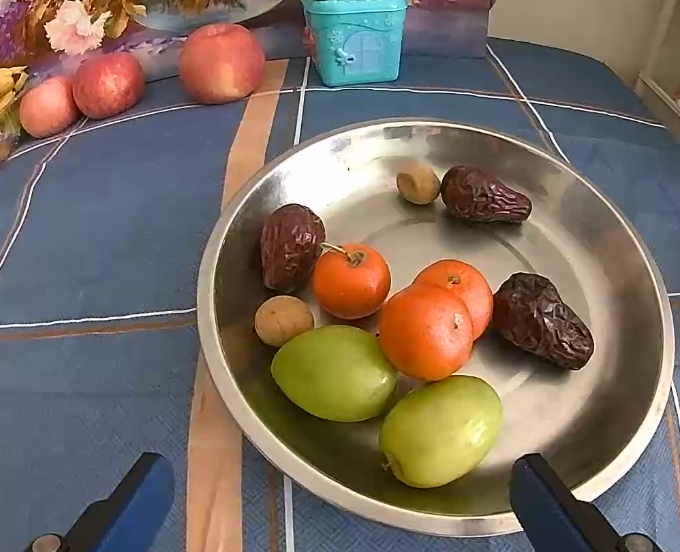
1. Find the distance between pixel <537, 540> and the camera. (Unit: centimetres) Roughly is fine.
8
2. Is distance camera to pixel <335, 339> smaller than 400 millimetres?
yep
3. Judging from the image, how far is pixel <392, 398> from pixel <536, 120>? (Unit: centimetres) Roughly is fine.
28
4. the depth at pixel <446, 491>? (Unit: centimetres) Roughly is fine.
14
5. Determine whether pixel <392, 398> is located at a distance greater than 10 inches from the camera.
nope
